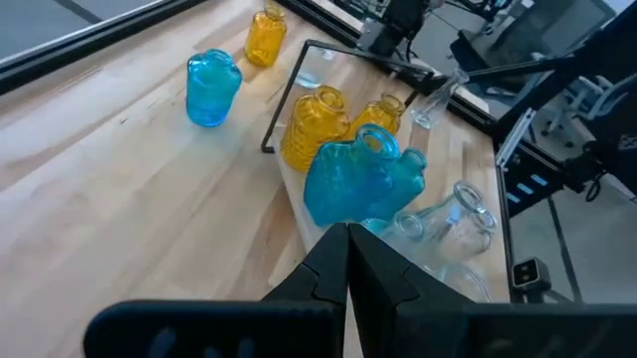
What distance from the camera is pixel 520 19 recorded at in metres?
2.528

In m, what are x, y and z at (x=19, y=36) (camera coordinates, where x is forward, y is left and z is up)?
(1.448, 1.362, 0.659)

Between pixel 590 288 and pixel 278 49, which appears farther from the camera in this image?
pixel 590 288

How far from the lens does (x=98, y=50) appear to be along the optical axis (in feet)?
1.481

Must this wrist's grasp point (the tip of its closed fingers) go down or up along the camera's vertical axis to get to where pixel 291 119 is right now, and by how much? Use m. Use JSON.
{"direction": "up", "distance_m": 0.094}

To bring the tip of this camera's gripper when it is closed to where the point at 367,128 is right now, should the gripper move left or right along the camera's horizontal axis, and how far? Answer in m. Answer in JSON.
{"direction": "right", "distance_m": 0.036}

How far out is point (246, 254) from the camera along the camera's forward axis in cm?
37.3

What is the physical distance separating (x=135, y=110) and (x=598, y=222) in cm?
372.6

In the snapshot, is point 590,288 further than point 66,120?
Yes

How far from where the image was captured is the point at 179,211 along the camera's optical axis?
0.369 metres

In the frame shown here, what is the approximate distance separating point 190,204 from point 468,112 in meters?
0.732

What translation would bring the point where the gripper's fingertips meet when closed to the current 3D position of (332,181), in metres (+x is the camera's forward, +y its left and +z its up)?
(0.217, -0.002, 0.020)

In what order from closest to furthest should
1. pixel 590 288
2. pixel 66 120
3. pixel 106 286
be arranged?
pixel 106 286 → pixel 66 120 → pixel 590 288

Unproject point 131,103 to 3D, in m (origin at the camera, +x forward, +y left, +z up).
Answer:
(0.426, 0.251, 0.104)

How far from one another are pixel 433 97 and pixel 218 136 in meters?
0.479

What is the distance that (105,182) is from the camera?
0.352m

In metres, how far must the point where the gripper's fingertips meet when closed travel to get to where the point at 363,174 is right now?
0.207

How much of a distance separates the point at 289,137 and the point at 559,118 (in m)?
4.205

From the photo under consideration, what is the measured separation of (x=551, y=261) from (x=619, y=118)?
193.6 cm

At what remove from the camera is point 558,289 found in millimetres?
2068

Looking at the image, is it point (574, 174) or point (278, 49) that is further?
point (574, 174)

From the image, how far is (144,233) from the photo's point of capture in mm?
339

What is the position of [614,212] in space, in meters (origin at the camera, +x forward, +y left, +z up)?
(3.149, -2.903, -0.300)

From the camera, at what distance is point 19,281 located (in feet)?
0.894

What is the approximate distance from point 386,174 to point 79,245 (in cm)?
30.6

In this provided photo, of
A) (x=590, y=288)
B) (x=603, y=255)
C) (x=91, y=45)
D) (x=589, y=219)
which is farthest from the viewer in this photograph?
(x=589, y=219)

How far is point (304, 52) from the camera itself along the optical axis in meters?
0.359
